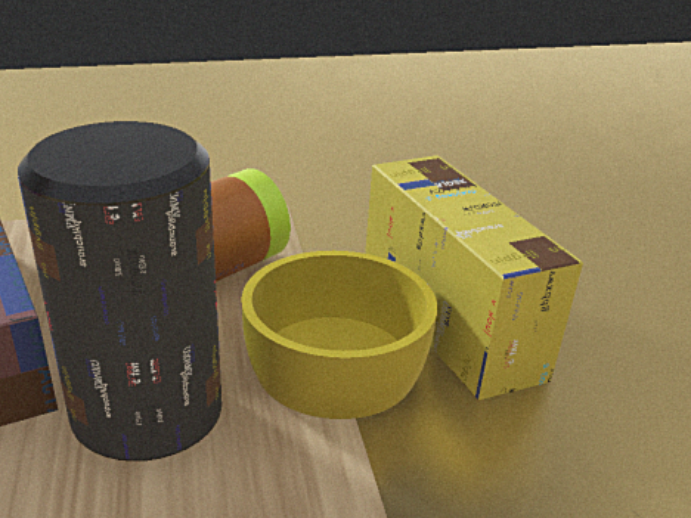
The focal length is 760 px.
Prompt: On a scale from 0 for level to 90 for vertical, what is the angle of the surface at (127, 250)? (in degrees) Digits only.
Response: 90

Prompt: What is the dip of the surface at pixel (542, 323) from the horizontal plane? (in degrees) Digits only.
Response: 90

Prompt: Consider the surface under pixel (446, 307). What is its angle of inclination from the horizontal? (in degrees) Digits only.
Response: 90

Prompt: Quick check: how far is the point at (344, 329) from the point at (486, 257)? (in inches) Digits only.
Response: 3.4

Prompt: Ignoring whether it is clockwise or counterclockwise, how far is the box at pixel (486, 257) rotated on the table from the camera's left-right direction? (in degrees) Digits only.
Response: 66

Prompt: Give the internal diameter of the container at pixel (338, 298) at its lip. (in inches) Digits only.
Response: 3.1

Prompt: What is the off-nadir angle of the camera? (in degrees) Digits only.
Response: 60

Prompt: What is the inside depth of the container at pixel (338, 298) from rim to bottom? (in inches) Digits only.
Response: 1.4

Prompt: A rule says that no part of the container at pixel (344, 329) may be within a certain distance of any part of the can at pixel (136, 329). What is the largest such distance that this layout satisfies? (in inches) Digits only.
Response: 0.6

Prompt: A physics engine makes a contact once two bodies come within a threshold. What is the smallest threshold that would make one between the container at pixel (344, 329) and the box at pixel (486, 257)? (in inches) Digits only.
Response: 0.3

